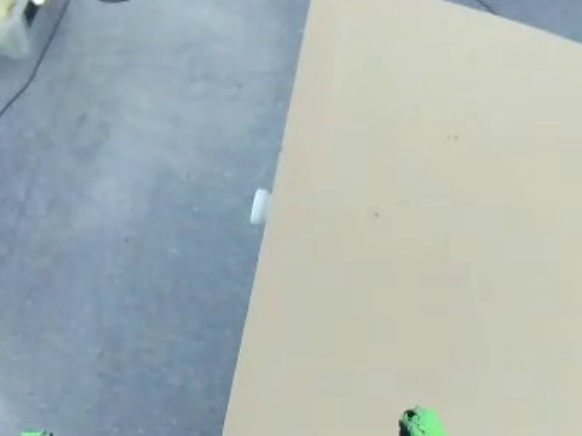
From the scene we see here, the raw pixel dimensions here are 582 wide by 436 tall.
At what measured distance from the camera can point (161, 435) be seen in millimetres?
1233

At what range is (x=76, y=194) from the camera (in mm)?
1420

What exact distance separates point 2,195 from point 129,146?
33.8cm

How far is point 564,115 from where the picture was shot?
0.51 m

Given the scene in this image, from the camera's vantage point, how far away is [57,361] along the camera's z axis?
127.4 cm

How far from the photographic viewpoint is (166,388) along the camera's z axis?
1.27 m

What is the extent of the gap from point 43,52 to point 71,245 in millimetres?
581

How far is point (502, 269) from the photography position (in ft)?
1.48

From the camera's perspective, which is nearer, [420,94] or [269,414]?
[269,414]

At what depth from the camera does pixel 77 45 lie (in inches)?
62.18

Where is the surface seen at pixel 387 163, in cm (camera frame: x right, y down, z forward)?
(7.4, -4.3, 47.4)

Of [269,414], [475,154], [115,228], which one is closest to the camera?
[269,414]

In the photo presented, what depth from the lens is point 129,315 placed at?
1.32 meters

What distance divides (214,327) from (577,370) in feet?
3.23

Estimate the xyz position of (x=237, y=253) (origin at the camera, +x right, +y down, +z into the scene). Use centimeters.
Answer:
(-12.1, 8.0, 139.1)

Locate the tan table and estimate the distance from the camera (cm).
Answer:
(516,245), 46.0 cm

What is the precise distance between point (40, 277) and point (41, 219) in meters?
0.14

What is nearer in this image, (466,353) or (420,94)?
(466,353)
